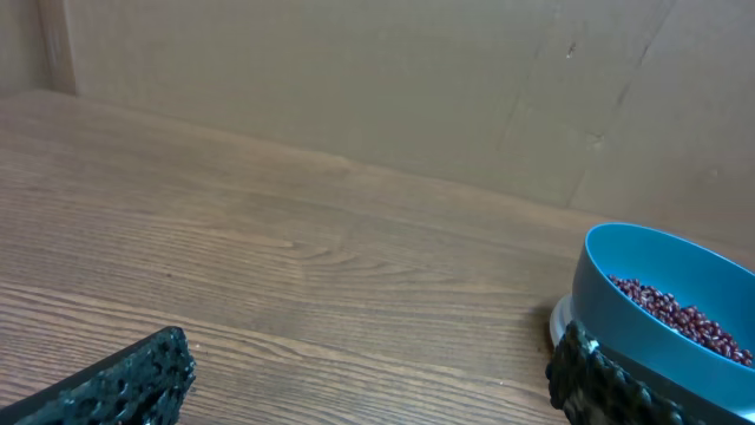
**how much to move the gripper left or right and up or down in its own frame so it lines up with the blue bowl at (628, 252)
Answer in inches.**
You'd move 9.5 in right and 4.9 in down.

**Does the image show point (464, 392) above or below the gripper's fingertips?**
Point (464, 392) appears below the gripper's fingertips in the image.

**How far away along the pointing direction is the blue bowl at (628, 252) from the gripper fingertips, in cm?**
24.5 cm more.

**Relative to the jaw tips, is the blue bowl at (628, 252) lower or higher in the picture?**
In the picture, the blue bowl at (628, 252) appears higher than the jaw tips.

